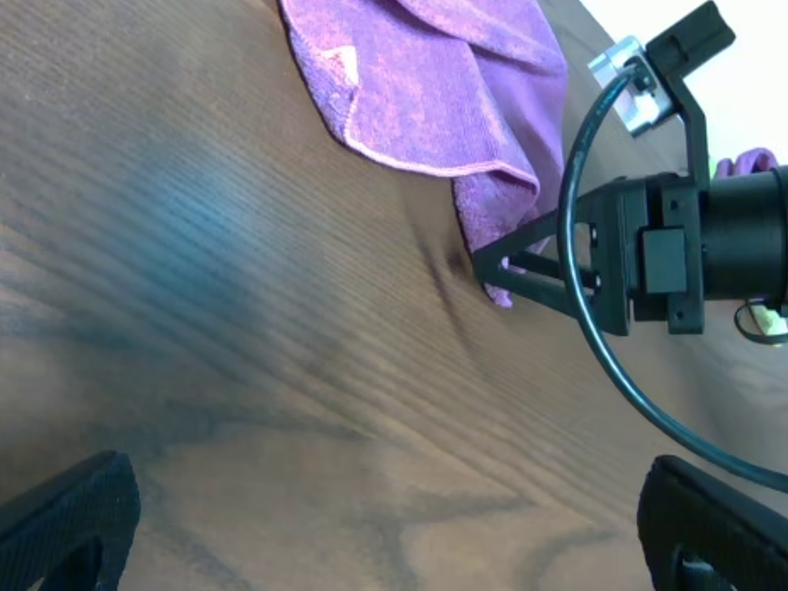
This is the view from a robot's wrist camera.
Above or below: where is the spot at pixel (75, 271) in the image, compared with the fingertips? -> Above.
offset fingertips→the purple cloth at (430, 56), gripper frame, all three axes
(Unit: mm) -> Right 29 millimetres, then up 50 millimetres, then forward 296 millimetres.
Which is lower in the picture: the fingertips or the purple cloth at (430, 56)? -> The fingertips.
